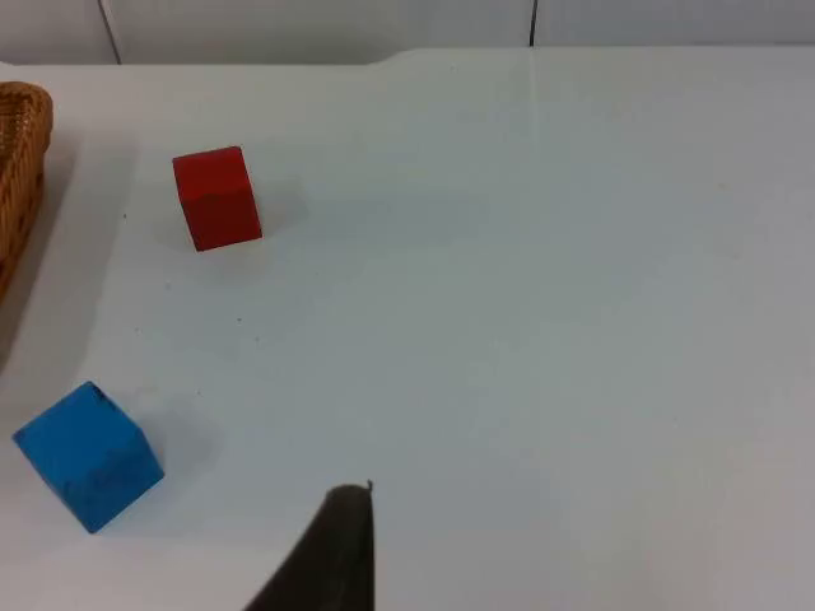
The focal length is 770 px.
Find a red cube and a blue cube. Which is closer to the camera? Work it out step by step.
Red cube: pixel (217, 196), depth ≈ 53.0 cm
Blue cube: pixel (83, 446), depth ≈ 40.3 cm
Depths: 40.3 < 53.0
Closer to the camera: blue cube
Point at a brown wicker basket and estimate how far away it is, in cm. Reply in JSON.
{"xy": [27, 108], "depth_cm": 58.3}
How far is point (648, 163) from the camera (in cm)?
61.6
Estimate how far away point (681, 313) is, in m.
0.51
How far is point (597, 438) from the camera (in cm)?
45.4
